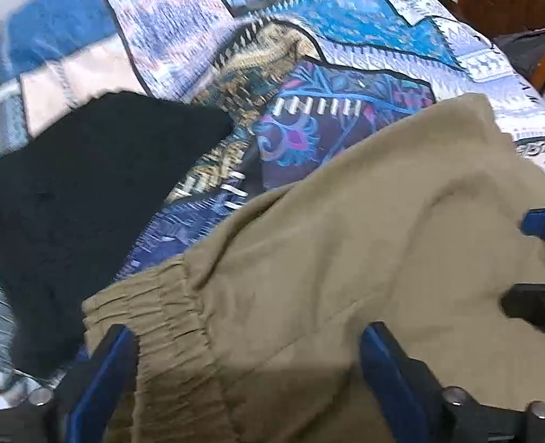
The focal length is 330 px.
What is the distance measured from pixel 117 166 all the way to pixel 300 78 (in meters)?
0.19

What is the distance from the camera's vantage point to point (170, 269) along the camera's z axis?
128mm

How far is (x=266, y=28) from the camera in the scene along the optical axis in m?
0.30

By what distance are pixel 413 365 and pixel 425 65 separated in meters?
0.32

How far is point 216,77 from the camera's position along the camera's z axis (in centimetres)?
32.3

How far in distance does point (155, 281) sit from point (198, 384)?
0.04 meters

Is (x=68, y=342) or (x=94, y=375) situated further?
(x=68, y=342)

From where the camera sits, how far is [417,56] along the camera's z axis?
0.30 m

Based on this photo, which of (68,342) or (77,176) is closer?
(68,342)

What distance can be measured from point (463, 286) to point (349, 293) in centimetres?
5.3

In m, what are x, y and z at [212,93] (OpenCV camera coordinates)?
(-0.057, -0.126, 0.306)

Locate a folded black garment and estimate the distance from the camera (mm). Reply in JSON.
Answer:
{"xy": [94, 194], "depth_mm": 271}

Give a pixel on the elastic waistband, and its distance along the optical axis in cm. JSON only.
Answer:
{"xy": [159, 324], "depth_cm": 11.4}

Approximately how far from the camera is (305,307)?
0.12 m

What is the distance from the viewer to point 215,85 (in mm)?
310

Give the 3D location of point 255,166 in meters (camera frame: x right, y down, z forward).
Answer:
(-0.009, -0.031, 0.187)

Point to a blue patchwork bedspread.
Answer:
(246, 16)

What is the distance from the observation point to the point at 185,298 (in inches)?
4.73

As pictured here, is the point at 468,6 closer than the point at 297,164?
No

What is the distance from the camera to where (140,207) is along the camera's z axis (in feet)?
0.83
